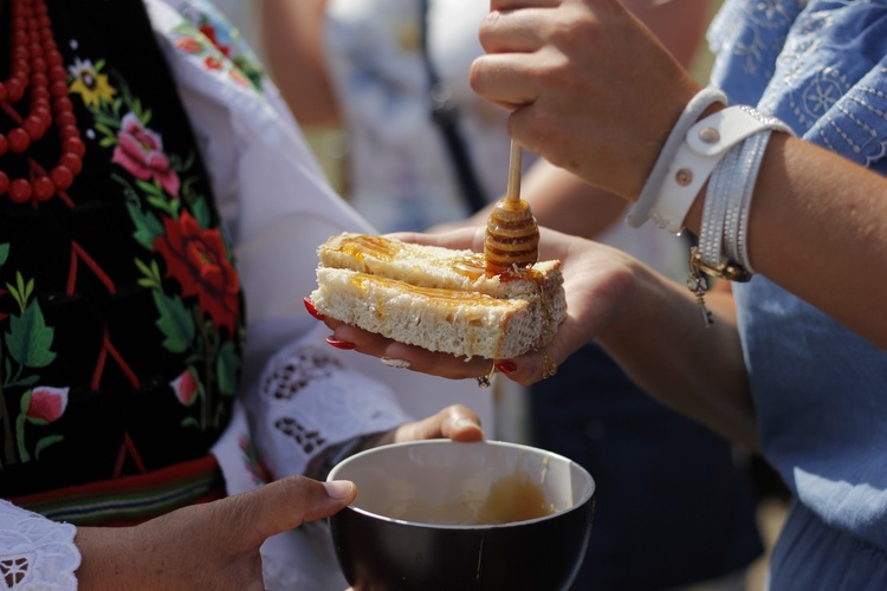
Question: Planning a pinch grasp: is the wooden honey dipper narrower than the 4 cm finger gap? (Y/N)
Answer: Y

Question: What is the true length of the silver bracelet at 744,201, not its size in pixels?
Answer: about 6.3 cm

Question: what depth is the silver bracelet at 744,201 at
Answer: about 74.6 cm

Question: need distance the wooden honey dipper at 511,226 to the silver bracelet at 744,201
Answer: about 11.8 cm

